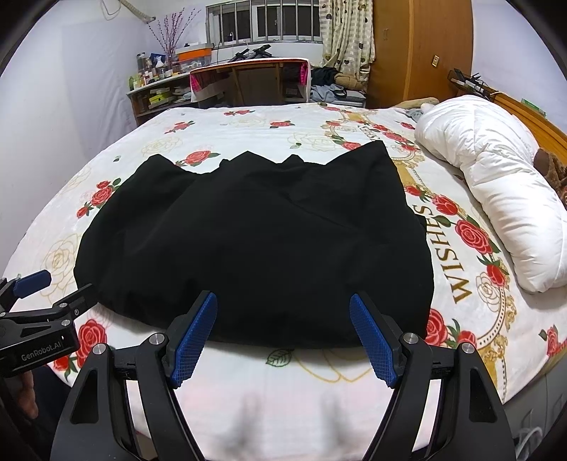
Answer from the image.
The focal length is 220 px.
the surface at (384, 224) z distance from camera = 25.4 cm
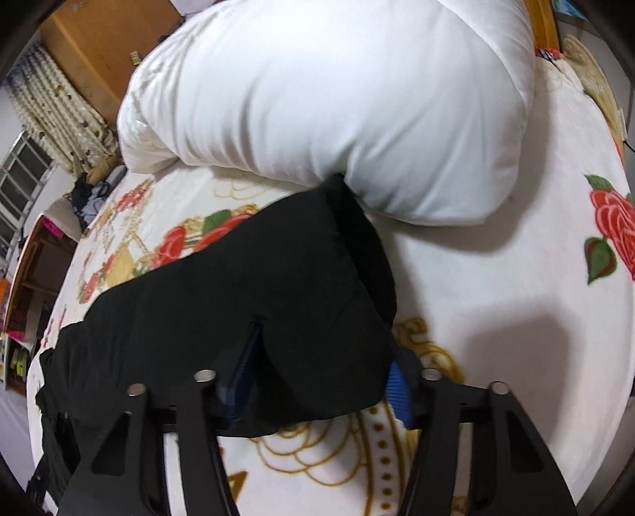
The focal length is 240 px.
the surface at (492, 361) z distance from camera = 10.7 cm
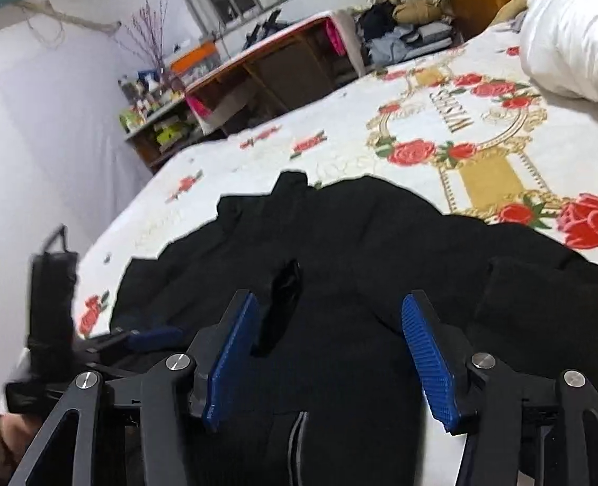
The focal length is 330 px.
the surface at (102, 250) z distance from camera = 92.2 cm
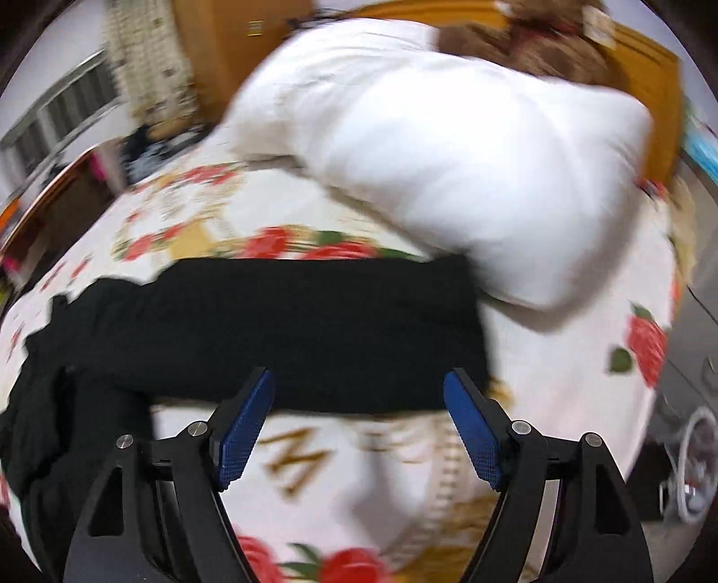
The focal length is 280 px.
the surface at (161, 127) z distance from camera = 102.5 cm
